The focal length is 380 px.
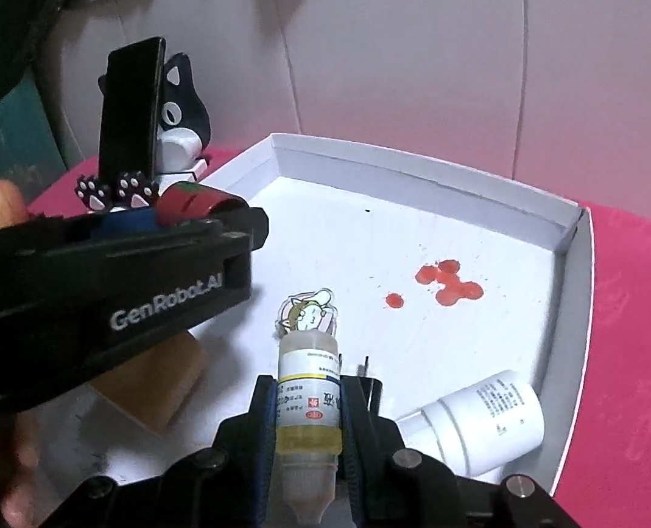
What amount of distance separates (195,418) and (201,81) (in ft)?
1.07

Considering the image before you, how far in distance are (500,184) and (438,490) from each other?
213 mm

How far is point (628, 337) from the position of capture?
0.550ft

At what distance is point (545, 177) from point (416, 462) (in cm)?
28.7

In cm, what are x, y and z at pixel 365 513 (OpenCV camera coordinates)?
(0.9, 5.0, 6.4)

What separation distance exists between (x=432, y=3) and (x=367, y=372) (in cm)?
26.0

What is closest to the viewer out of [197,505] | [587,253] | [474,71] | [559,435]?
[197,505]

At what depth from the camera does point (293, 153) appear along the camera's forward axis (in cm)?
30.6

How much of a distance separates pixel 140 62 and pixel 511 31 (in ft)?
1.04

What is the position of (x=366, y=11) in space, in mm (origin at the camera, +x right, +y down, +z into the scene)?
(34, -199, 245)

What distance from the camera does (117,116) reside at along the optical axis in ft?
0.99

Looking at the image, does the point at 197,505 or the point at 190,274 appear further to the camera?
the point at 190,274

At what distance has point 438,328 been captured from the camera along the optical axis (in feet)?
0.64

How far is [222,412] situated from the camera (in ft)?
0.56

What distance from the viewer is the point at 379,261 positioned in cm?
23.7

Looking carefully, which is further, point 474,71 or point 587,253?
point 474,71

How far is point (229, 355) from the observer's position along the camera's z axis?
0.645 feet

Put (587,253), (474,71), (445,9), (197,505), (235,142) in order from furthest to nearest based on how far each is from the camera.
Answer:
(235,142) > (474,71) > (445,9) > (587,253) > (197,505)

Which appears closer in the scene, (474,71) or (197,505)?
(197,505)

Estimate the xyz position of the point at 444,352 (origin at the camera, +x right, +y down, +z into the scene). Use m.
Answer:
(0.062, 0.045, 0.182)

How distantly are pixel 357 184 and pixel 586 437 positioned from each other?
23.5 centimetres

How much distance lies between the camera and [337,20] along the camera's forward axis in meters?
0.26

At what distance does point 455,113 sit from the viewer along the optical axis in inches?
10.88
